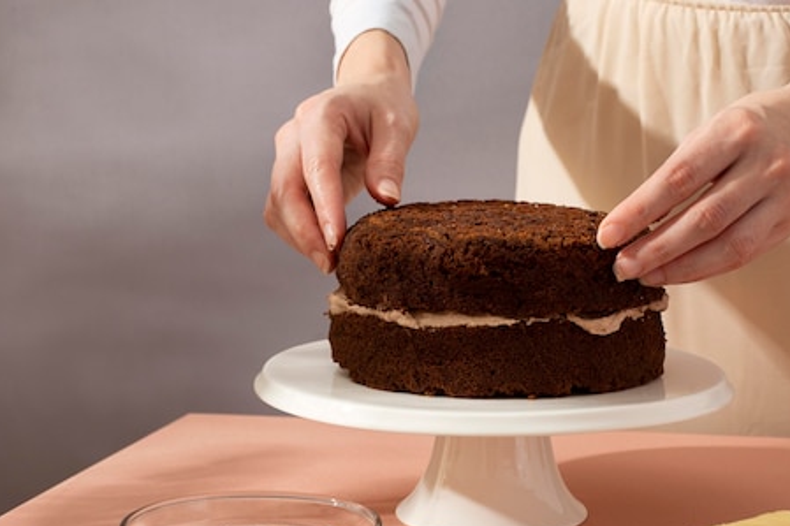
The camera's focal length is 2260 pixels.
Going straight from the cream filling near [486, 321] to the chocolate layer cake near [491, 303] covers 0.01 m.
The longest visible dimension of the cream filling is 0.19 m.
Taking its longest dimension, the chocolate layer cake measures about 0.19 m.
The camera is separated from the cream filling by 1.30 m.
